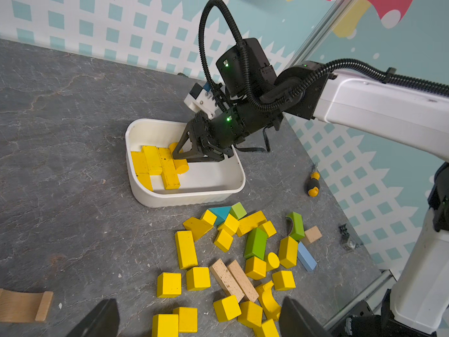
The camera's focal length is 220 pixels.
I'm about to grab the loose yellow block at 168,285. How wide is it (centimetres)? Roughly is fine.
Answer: 4 centimetres
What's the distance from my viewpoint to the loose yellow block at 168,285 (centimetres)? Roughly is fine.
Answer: 33 centimetres
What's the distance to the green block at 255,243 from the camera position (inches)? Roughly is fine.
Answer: 18 inches
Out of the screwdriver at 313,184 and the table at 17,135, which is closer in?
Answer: The table
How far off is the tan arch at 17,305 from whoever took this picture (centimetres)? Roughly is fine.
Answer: 26 centimetres
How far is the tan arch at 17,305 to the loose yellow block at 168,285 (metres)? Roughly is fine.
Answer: 0.18 metres
